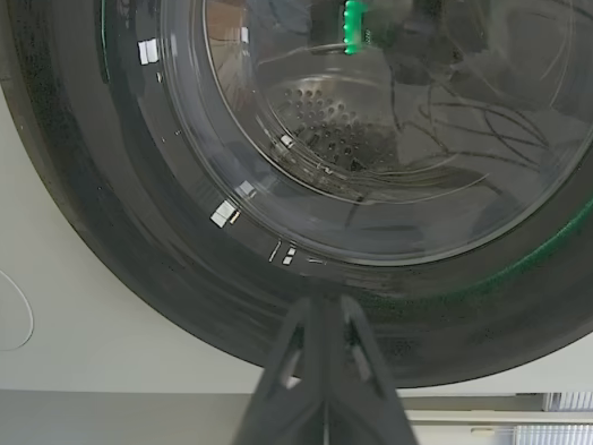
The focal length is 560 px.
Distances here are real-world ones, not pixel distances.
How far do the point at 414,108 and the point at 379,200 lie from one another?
6.9cm

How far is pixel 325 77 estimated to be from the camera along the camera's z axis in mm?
362

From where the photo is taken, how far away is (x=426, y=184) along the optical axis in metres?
0.38

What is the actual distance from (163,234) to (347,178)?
0.13 meters

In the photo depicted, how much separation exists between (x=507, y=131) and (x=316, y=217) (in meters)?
0.14

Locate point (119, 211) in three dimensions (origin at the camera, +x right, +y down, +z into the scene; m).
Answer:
(-0.114, -0.007, 0.366)

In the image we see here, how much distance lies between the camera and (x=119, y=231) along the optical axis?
14.53 inches

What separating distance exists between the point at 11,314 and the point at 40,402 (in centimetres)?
24.4

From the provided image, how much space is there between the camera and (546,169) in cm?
34.1

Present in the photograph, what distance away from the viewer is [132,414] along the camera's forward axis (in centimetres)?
90.7

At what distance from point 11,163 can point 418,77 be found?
29.7 cm

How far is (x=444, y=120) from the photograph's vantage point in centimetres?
35.7

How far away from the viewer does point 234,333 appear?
0.40 metres

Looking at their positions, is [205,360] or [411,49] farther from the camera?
[205,360]

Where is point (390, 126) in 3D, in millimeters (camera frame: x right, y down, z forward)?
(64, -65, 371)

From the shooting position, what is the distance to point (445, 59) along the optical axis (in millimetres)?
343

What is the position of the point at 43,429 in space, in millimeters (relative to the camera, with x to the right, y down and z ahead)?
(-306, 252, 691)

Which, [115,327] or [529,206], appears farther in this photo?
[115,327]

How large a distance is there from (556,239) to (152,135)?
26.8 centimetres

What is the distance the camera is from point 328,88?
36.5 centimetres

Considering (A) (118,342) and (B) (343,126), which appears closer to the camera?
(B) (343,126)
